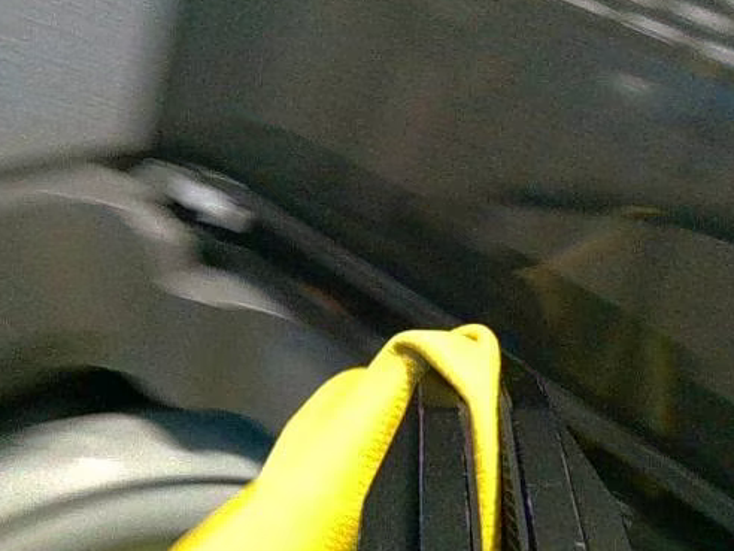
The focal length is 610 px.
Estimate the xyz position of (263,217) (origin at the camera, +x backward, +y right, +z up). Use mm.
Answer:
(-251, -42, 24)

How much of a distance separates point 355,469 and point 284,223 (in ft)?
0.556

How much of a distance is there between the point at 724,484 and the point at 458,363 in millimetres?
160

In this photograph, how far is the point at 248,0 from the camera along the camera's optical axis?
0.236 meters

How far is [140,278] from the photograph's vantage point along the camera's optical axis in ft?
0.823

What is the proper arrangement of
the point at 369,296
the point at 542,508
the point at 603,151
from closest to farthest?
the point at 542,508 < the point at 603,151 < the point at 369,296

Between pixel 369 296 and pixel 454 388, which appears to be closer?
pixel 454 388

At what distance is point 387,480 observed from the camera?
0.074m

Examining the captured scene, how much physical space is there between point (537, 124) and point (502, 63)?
23mm

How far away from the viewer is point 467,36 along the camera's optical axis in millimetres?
200

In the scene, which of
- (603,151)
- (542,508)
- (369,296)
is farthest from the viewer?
(369,296)

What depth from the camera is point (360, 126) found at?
23.3 cm

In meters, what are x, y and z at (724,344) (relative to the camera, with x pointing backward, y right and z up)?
(-0.185, 0.114, -0.022)

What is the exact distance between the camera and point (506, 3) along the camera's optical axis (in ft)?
0.625

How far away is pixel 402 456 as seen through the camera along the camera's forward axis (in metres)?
0.078

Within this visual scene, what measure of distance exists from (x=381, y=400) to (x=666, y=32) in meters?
0.141

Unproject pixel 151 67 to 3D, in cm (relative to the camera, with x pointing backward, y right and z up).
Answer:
(-26.0, -8.9, 8.6)

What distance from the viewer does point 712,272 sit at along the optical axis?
0.594 ft

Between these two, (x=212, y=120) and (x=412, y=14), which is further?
(x=212, y=120)

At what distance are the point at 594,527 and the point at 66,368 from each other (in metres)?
0.262

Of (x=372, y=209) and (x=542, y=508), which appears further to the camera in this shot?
(x=372, y=209)

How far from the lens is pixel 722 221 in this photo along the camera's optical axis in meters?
0.175

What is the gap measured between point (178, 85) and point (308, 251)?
91 millimetres
